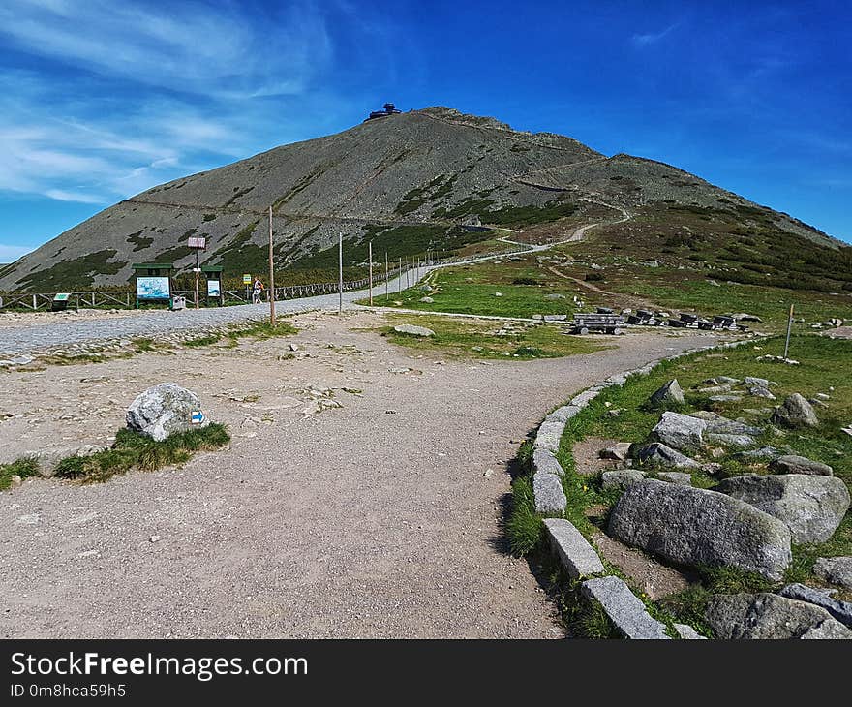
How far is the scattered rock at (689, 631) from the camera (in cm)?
402.3
